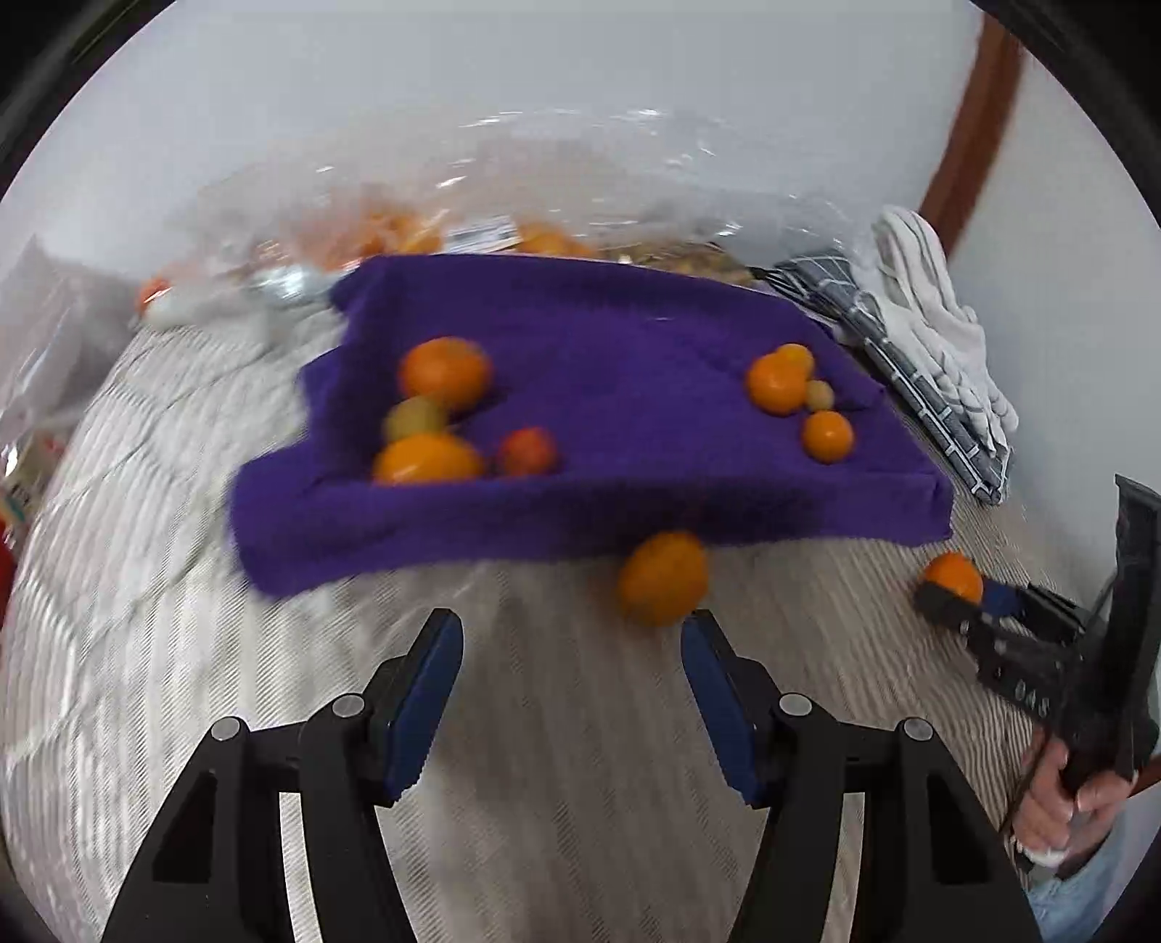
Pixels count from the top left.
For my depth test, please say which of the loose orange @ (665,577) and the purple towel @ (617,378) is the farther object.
the purple towel

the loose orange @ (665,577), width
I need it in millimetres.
33mm

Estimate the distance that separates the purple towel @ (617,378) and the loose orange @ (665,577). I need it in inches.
5.5in

